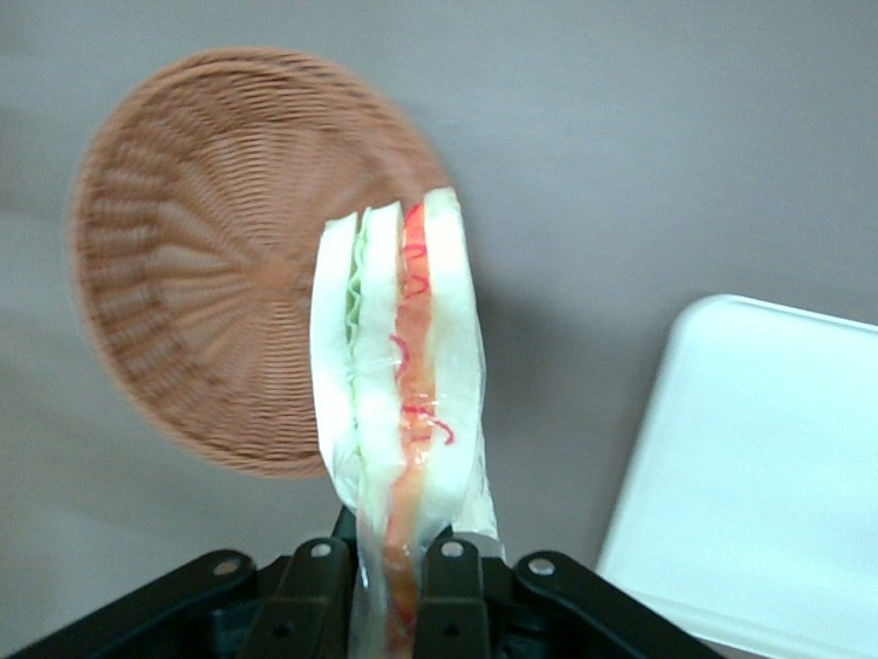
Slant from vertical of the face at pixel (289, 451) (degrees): 32 degrees
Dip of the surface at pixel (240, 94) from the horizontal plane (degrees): 61 degrees
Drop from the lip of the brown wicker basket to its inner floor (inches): 1.8 inches
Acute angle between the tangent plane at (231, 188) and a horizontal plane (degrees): 2 degrees
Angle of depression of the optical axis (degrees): 75 degrees
